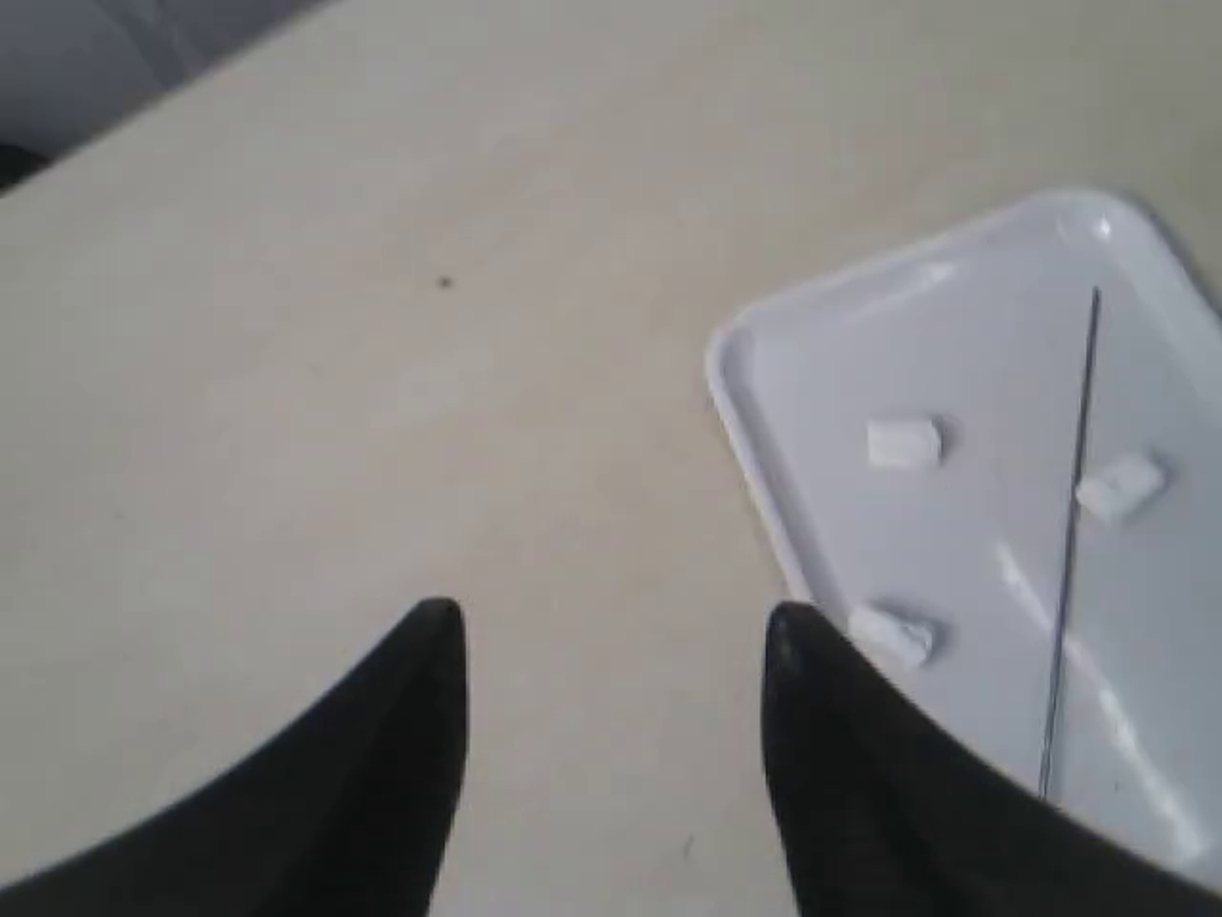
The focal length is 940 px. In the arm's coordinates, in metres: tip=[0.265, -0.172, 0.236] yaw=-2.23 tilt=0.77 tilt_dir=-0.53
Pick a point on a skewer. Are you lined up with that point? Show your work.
Skewer: at (1074, 516)
Going straight down, the gripper lands at: (696, 769)
Error right in the image ≈ 0.148 m
Error up in the image ≈ 0.091 m
Image right, in the arm's axes = (cos(yaw), sin(yaw)) = (cos(-2.23), sin(-2.23)) = (-0.612, -0.790)
Image up, in the arm's axes = (-sin(yaw), cos(yaw)) = (0.790, -0.612)
Move = error right × image right + error up × image up = 0.148 × (-0.612, -0.790) + 0.091 × (0.790, -0.612) = (-0.019, -0.173) m
Goal = tip + move = (0.265, -0.172) + (-0.019, -0.173) = (0.246, -0.345) m
Length of the move = √((-0.019)² + (-0.173)²) = 0.174 m
Lined up (within 0.02 m)? 0.174 ≥ 0.02, so no
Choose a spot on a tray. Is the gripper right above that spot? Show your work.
Tray: at (736, 383)
Going straight down, the gripper lands at: (696, 769)
Error right in the image ≈ 0.022 m
Error up in the image ≈ 0.159 m
Image right, in the arm's axes = (cos(yaw), sin(yaw)) = (cos(-2.23), sin(-2.23)) = (-0.612, -0.790)
Image up, in the arm's axes = (-sin(yaw), cos(yaw)) = (0.790, -0.612)
Move = error right × image right + error up × image up = 0.022 × (-0.612, -0.790) + 0.159 × (0.790, -0.612) = (0.112, -0.115) m
Goal = tip + move = (0.265, -0.172) + (0.112, -0.115) = (0.377, -0.287) m
Length of the move = √(0.112² + (-0.115)²) = 0.161 m
Lined up (within 0.02 m)? 0.161 ≥ 0.02, so no
